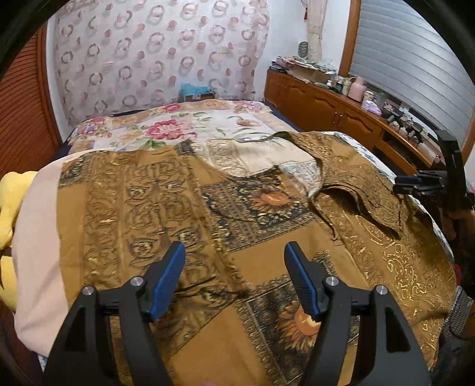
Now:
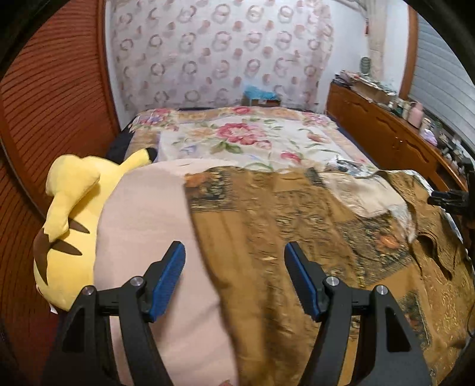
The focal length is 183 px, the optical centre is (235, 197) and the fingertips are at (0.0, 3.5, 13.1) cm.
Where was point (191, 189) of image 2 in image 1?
[62, 173]
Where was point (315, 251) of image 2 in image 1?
[162, 214]
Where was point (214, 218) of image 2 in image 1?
[67, 190]
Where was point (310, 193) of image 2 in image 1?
[173, 162]
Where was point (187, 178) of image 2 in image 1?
[63, 165]
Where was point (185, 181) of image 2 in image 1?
[62, 170]
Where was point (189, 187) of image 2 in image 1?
[62, 172]
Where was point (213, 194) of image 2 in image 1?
[73, 174]
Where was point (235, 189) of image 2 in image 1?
[91, 167]
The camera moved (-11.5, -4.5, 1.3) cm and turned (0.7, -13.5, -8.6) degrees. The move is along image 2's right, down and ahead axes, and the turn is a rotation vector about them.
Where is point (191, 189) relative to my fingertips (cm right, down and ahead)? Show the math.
Same point in image 1: (62, 173)
Lens distortion: too large to triangulate
Depth by eye ≈ 16.5 cm
Right of the camera = (x - centre x) · depth / focal length = (191 - 235) · 16.5 / 183 = -4.0 cm
Down from the camera = (y - centre y) · depth / focal length = (189 - 197) · 16.5 / 183 = -0.7 cm
Offset = (right, down, depth) - fingertips = (-4.0, -0.7, 16.5) - (0.0, 3.5, 13.1) = (-4.0, -4.2, 3.4) cm
Would the fingertips close on that exact spot? no
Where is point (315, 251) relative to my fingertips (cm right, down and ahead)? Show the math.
Same point in image 1: (162, 214)
Lens distortion: too large to triangulate
Depth by eye ≈ 17.0 cm
Right of the camera ≈ 8.3 cm
Down from the camera ≈ 5.5 cm
Offset = (right, down, depth) - fingertips = (8.3, 5.5, 17.0) - (0.0, 3.5, 13.1) = (8.3, 2.0, 3.9) cm
Would the fingertips close on that exact spot? no
